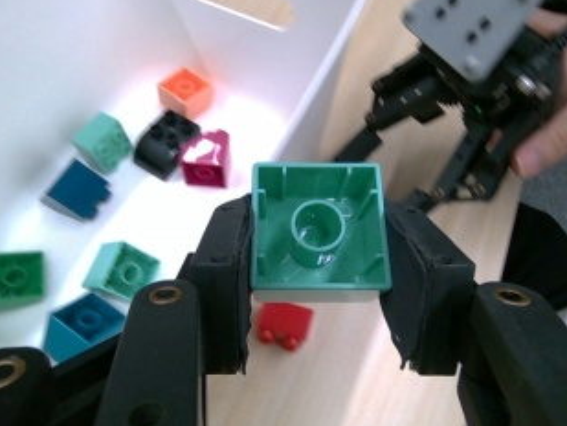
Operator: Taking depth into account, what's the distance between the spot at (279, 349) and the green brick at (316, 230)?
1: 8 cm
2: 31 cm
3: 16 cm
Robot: 3
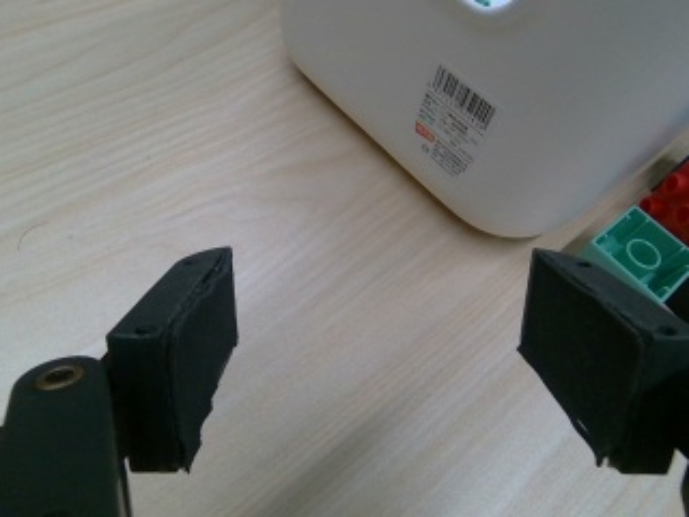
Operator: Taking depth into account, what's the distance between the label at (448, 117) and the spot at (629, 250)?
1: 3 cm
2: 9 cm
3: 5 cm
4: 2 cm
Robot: 2
